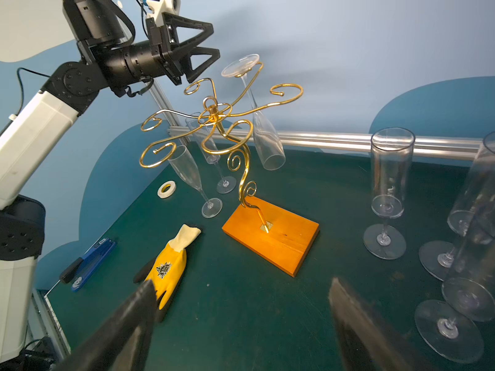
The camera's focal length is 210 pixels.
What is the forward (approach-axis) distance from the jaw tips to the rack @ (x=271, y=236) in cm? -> 31.3
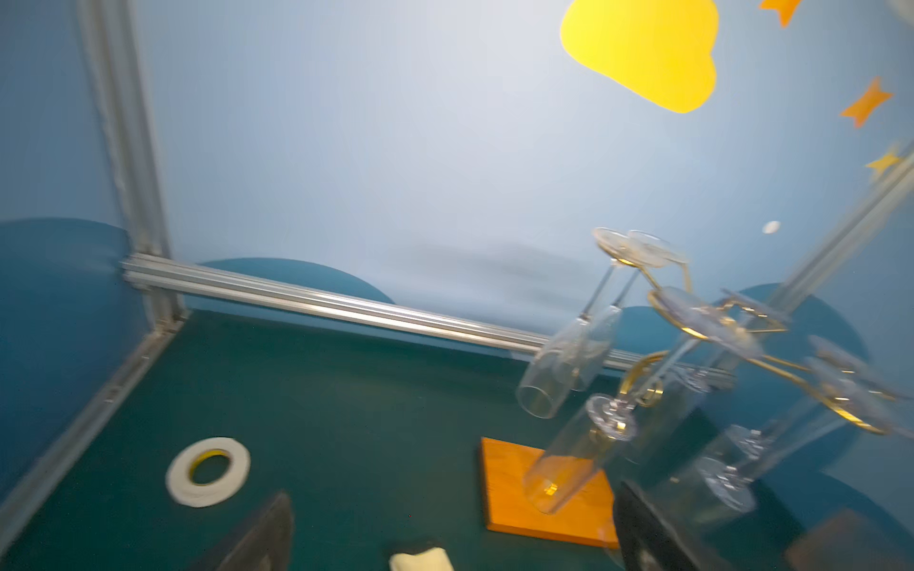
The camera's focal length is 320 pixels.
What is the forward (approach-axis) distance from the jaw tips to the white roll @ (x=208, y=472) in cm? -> 17.5
